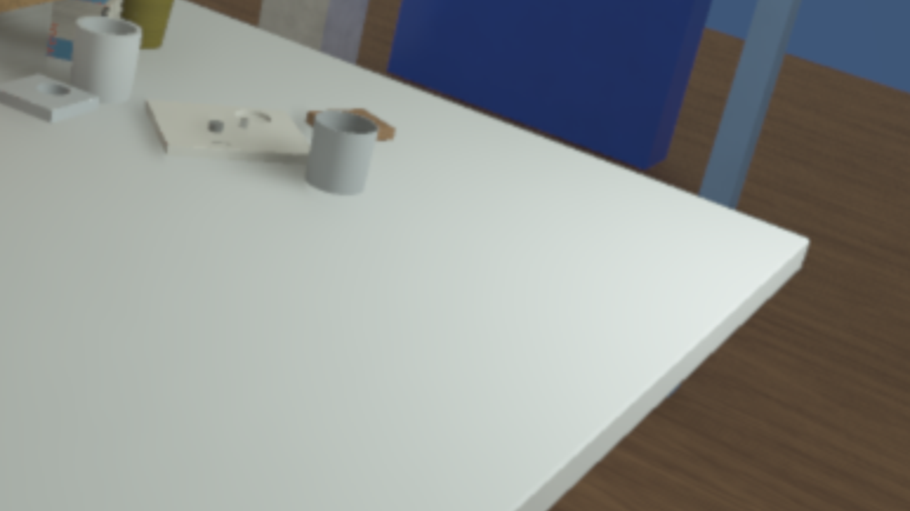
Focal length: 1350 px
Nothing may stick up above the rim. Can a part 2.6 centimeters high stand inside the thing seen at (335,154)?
yep
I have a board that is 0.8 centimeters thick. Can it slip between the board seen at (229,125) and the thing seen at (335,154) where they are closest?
yep
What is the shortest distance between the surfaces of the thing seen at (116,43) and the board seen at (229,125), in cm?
1.9
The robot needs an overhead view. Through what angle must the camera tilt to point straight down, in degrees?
67
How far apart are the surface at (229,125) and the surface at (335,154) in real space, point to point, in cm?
12.7
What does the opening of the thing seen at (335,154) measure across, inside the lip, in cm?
4.9
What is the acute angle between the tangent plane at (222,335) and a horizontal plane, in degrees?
0
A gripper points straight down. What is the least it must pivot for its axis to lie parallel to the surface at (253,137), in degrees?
89
